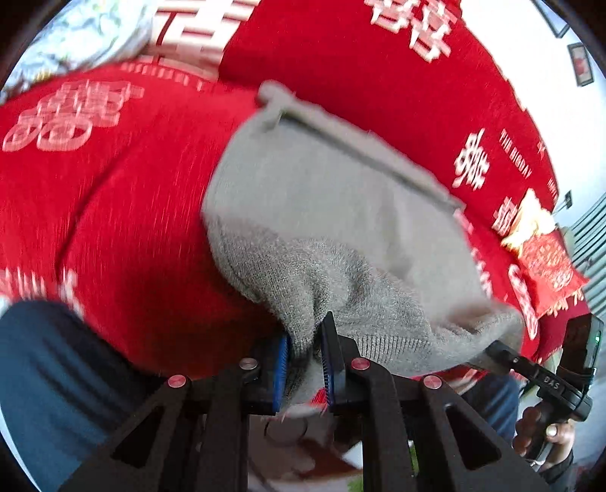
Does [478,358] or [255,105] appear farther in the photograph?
[255,105]

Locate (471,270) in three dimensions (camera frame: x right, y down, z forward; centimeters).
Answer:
(27.4, 2.1, 31.4)

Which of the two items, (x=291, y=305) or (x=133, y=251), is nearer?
(x=291, y=305)

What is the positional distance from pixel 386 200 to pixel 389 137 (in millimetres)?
364

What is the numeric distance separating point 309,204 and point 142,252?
14.2 centimetres

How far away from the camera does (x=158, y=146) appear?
179 millimetres

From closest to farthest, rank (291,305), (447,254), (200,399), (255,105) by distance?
(200,399), (291,305), (447,254), (255,105)

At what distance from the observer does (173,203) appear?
15.6cm

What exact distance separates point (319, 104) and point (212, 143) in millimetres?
374

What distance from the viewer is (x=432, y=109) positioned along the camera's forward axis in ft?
1.45

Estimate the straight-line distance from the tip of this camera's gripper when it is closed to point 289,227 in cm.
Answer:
7.5

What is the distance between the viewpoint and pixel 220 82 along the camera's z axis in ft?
1.30

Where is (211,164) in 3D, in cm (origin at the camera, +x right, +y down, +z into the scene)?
(-8.4, -8.4, 18.6)

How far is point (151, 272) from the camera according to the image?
132 mm

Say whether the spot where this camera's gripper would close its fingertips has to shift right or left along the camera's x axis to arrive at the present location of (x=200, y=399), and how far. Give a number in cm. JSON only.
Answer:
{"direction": "left", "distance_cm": 3.4}

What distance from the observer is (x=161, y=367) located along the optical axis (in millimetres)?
112

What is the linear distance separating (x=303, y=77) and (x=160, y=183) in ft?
1.41

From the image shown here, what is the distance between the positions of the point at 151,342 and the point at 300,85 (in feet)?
1.77

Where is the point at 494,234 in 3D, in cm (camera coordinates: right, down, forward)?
(77.5, -9.8, 72.6)

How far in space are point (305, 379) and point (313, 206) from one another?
145 mm

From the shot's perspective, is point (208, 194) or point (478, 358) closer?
point (208, 194)

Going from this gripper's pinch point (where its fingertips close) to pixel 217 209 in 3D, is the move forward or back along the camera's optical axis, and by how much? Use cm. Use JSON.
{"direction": "forward", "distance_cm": 2.7}

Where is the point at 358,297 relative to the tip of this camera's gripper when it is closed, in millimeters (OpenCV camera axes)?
(34, -10, 13)

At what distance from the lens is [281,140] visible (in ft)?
0.77

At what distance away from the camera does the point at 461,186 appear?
1.971ft

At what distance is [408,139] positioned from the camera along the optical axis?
0.51 metres

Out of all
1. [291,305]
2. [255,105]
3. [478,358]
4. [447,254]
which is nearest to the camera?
[291,305]
